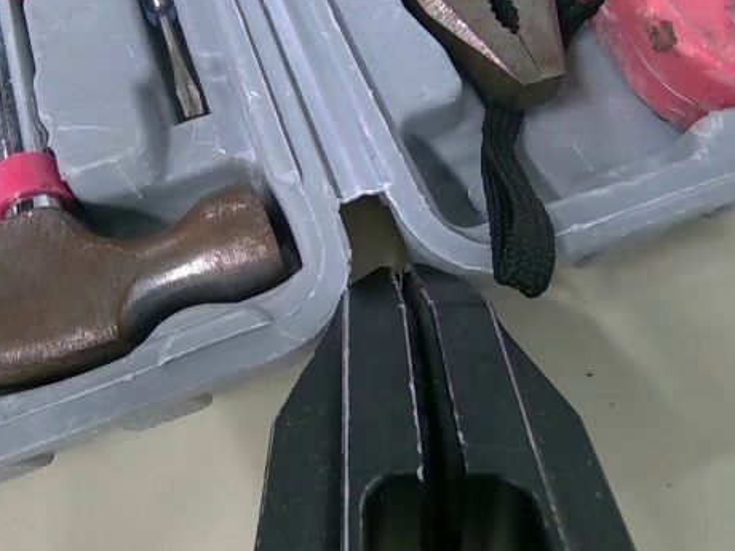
Query: is the hammer at (x=53, y=288) further away than 12 cm from cam
(yes/no)
Result: No
Query: Can you measure the hammer at (x=53, y=288) to the surface at (x=724, y=332) in cm? No need to be exact.
Result: 11 cm
Query: How far apart, point to point, are the surface at (x=203, y=170) and the surface at (x=90, y=489) in cm? No need to be exact.
Result: 6 cm
